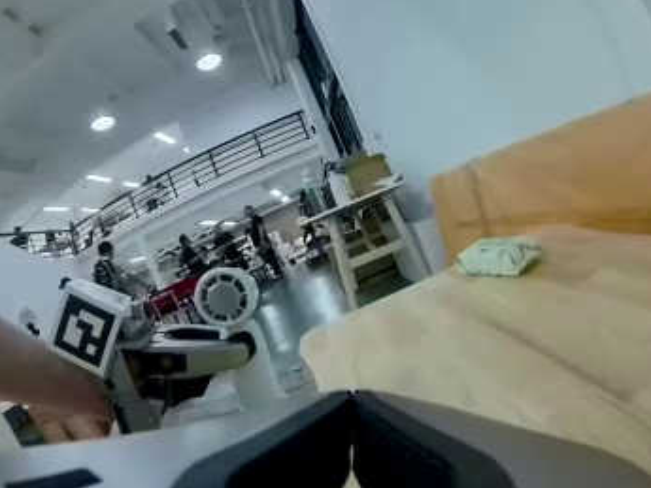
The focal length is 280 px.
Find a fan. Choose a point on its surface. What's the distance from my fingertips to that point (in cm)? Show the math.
Where the fingertips would meet: pixel (339, 390), depth: about 10.7 cm
Fan: pixel (225, 298), depth: about 25.9 cm
Forward = object depth - fingertip depth = 25.9 - 10.7 = 15.2 cm
Right of the fingertips: about -12.0 cm
Down from the fingertips: about -1.2 cm
Straight-line distance = sqrt(forward^2 + right^2 + down^2) = sqrt(15.2^2 + (-12.0)^2 + (-1.2)^2) = 19.4 cm
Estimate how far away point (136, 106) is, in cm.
455.3
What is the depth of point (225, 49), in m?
4.69
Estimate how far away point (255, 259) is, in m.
5.05
